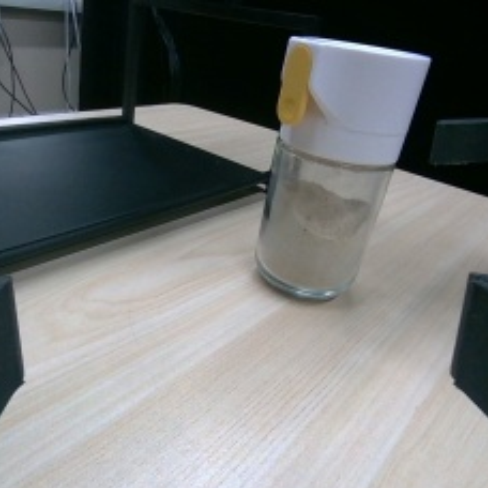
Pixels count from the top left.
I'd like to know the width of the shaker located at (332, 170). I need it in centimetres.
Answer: 6 cm
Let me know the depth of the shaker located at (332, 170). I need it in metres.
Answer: 0.22 m
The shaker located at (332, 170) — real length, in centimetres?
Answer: 13 cm
